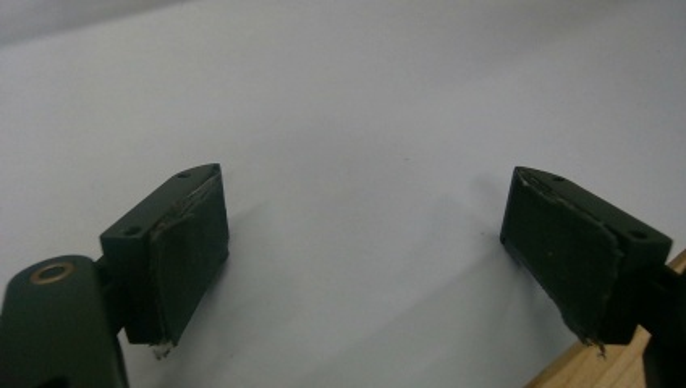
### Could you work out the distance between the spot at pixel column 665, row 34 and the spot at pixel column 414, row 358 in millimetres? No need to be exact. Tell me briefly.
Just about 198mm.

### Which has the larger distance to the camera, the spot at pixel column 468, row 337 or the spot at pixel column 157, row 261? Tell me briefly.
The spot at pixel column 468, row 337 is deeper.

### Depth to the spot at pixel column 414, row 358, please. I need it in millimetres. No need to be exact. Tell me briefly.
86mm or so.

